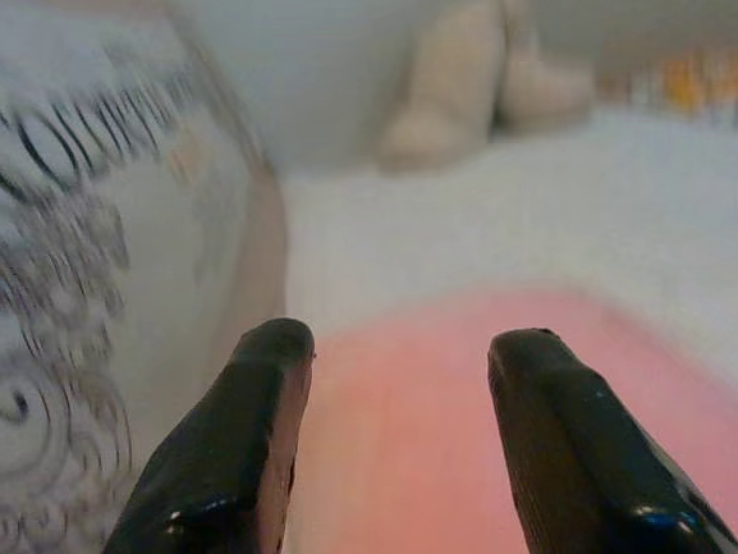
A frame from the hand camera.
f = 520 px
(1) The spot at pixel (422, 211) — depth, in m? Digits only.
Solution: 0.877
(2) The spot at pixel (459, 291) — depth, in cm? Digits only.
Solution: 63.0
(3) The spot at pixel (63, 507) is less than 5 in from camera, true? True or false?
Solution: False
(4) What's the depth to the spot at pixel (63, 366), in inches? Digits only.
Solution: 9.8
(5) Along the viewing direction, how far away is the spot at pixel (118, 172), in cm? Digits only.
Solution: 40.4
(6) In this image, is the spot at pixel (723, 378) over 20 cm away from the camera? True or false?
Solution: True
